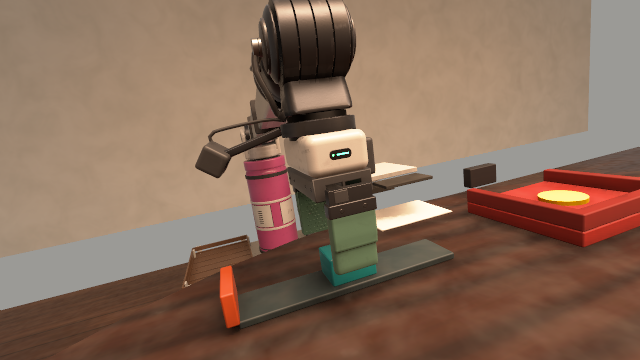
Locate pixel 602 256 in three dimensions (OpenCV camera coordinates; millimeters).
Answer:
(285, 77, 298)

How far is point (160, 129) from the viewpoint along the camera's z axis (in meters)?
3.543

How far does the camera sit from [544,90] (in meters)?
5.389

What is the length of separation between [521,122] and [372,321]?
20.701 ft

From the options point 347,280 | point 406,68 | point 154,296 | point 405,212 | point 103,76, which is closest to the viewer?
point 347,280

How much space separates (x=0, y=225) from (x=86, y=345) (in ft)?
14.300

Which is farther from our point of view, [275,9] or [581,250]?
[581,250]

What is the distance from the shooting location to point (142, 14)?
10.930 feet

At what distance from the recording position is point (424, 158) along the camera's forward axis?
4.777 m

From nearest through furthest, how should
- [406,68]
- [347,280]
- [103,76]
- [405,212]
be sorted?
[347,280] < [405,212] < [103,76] < [406,68]

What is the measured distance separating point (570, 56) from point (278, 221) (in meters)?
6.724

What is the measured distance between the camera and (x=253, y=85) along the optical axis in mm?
3805

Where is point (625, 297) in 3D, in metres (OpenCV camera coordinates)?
(0.246, 0.094, 0.238)

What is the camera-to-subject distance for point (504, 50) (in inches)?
196.19

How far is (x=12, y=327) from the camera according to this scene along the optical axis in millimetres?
1781

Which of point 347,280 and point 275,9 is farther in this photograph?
point 347,280

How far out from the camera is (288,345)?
0.788 ft

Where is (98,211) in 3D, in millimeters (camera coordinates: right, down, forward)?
(-2588, 368, 3458)

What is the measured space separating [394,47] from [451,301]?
4.675 metres

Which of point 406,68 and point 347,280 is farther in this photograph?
point 406,68

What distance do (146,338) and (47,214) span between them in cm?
419.2

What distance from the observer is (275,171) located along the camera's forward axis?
1517 millimetres

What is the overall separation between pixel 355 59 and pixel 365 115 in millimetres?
792
